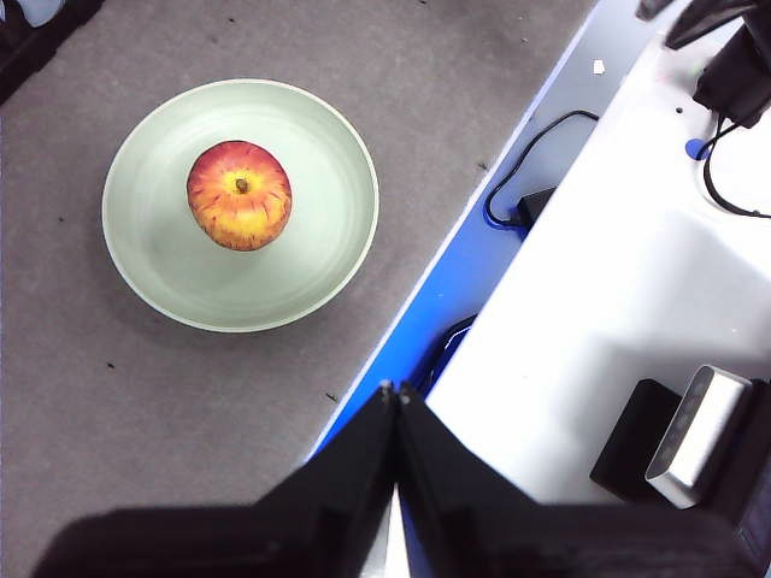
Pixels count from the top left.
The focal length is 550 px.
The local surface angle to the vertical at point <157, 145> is 58°.
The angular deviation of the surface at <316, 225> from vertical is 88°.
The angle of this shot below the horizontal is 76°.
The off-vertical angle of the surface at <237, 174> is 75°.
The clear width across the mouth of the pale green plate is 182 millimeters.
